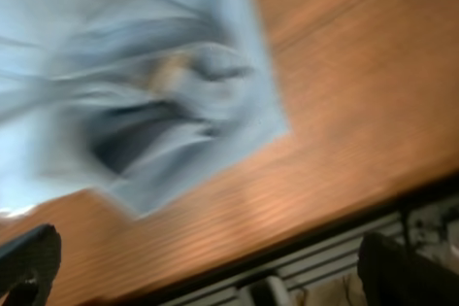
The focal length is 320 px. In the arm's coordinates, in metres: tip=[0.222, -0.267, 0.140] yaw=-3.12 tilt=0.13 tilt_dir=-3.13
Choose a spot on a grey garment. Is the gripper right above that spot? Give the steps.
Grey garment: at (37, 51)
Where the gripper would land: (184, 87)
Error right in the picture ≈ -0.096 m
Error up in the picture ≈ 0.027 m
Picture right, in the arm's axes = (cos(yaw), sin(yaw)) = (cos(-3.12), sin(-3.12)) = (-1.000, -0.022)
Picture up, in the arm's axes = (-sin(yaw), cos(yaw)) = (0.022, -1.000)
Move = error right × picture right + error up × picture up = -0.096 × (-1.000, -0.022) + 0.027 × (0.022, -1.000) = (0.097, -0.025) m
Goal = tip + move = (0.222, -0.267) + (0.097, -0.025) = (0.319, -0.292) m
Length of the move = √(0.097² + (-0.025)²) = 0.100 m
Lined up (within 0.02 m)? 0.100 ≥ 0.02, so no
